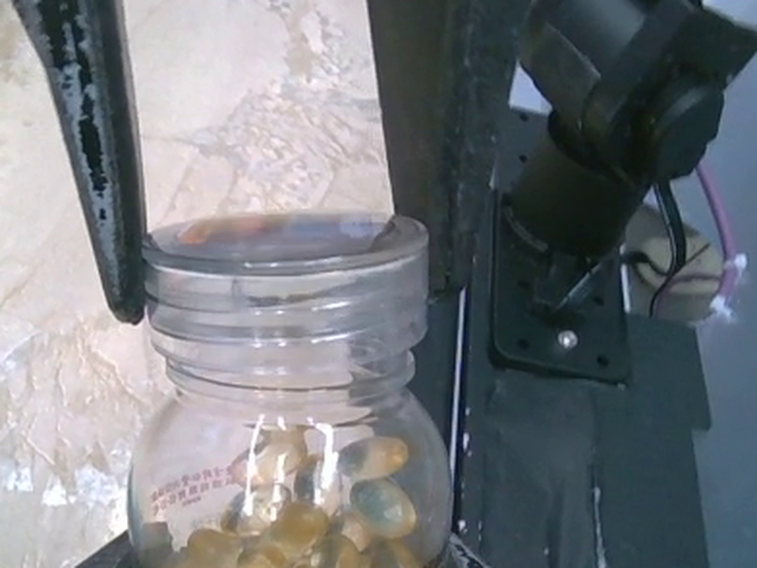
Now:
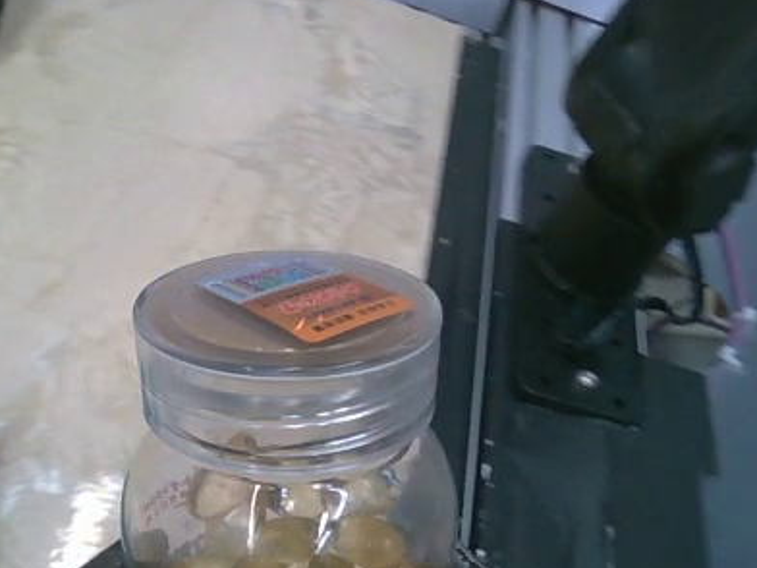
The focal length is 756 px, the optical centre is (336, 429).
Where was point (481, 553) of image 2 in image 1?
[464, 525]
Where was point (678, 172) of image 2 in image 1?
[639, 117]
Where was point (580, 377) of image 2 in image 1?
[561, 338]
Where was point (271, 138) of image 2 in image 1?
[236, 122]
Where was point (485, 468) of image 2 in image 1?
[465, 439]
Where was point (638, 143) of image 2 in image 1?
[595, 91]
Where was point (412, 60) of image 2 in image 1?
hidden
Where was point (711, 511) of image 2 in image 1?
[704, 465]
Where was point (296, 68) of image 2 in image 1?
[260, 50]
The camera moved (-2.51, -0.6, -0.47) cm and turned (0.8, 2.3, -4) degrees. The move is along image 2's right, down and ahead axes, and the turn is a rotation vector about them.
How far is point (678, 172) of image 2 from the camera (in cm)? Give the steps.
In image 1: (639, 117)
Lens distortion: small
Without the rotation = (639, 117) rotated by (-0.8, -2.3, 4) degrees = (623, 154)
Disparity in x = 623 - 678 = -55 px
Pixels from centre = 623 - 336 = 287 px
Depth = (focal length * move right - pixels from centre * move ahead) / disparity = (756 * (-2.51) - 287 * (-0.47)) / (-55) = (-1897.56 - (-134.89)) / (-55) = -1762.67 / (-55) = 32.0 cm
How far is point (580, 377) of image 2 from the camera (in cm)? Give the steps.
In image 1: (561, 338)
Lens distortion: small
Without the rotation = (561, 338) rotated by (-0.8, -2.3, 4) degrees = (533, 364)
Disparity in x = 533 - 580 = -47 px
Pixels from centre = 533 - 336 = 197 px
Depth = (focal length * move right - pixels from centre * move ahead) / disparity = (756 * (-2.51) - 197 * (-0.47)) / (-47) = (-1897.56 - (-92.59)) / (-47) = -1804.97 / (-47) = 38.4 cm
